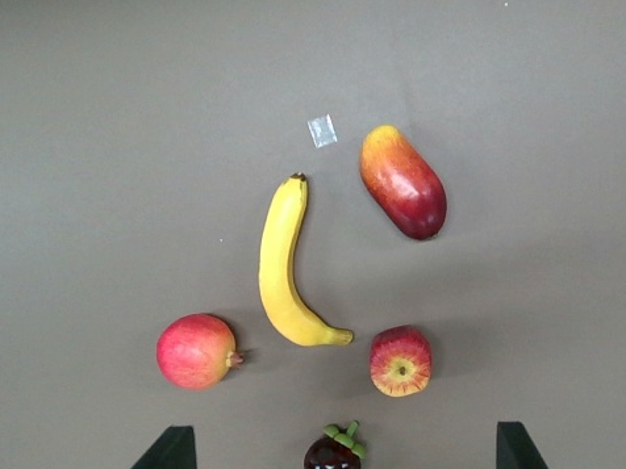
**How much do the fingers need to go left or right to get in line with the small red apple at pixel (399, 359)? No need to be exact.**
3 cm to the right

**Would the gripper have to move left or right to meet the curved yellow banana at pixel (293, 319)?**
left

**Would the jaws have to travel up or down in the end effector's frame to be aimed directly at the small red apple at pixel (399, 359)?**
down

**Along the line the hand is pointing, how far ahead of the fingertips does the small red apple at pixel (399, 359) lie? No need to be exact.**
34 cm

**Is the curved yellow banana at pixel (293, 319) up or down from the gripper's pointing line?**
down

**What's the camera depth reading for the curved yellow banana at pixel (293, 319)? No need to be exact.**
53 cm

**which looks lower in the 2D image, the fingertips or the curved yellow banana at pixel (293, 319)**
the fingertips

